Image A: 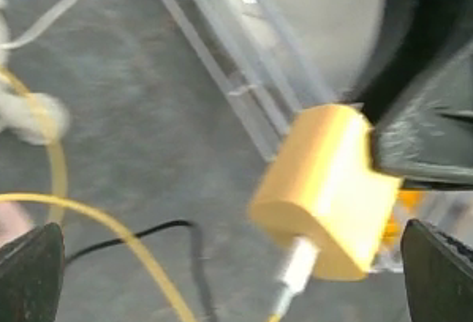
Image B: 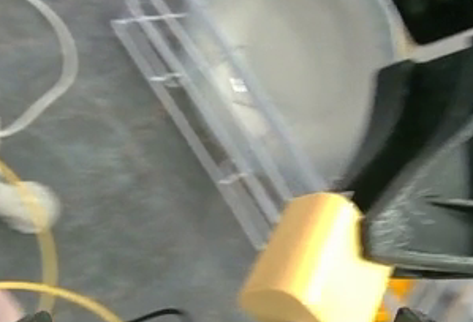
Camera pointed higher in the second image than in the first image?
yes
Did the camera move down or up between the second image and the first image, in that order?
down
